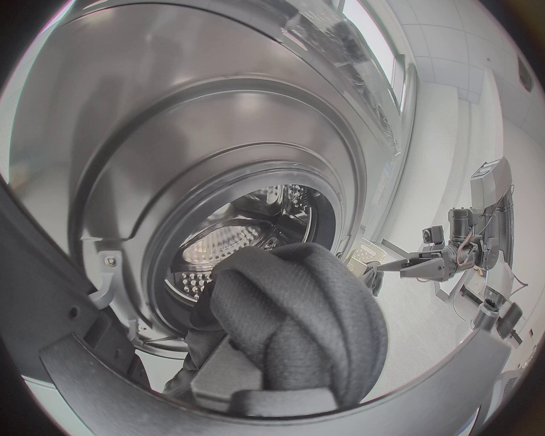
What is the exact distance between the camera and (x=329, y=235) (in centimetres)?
27.5

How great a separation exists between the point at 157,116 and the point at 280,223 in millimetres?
517

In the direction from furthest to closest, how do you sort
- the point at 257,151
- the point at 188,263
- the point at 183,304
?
the point at 188,263, the point at 183,304, the point at 257,151

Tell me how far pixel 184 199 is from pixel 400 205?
2.472 m

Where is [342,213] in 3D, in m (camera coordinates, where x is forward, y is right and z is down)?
(0.248, 0.124, -0.007)

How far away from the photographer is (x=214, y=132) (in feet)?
0.304

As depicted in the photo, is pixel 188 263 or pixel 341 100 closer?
pixel 341 100

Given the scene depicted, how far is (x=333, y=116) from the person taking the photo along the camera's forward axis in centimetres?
13.7

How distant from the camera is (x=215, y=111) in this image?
8.5 cm

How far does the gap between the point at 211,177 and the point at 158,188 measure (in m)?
0.040

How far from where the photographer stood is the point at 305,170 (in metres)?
0.154

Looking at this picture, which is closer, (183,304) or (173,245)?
(173,245)

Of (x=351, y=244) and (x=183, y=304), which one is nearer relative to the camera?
(x=183, y=304)

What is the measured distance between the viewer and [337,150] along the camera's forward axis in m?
0.170

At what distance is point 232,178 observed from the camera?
0.113 metres

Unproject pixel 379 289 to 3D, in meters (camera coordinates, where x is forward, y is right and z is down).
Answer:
(0.613, 0.552, 0.370)

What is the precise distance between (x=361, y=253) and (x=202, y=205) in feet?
3.441

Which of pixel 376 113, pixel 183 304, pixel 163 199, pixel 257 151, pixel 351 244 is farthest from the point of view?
pixel 351 244

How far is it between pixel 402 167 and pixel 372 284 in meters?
1.910

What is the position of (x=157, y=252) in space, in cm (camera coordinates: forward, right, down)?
(10.2, -9.6, 2.9)

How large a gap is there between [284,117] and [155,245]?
0.504ft

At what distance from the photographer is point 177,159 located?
88 millimetres

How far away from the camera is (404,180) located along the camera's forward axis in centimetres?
159.4
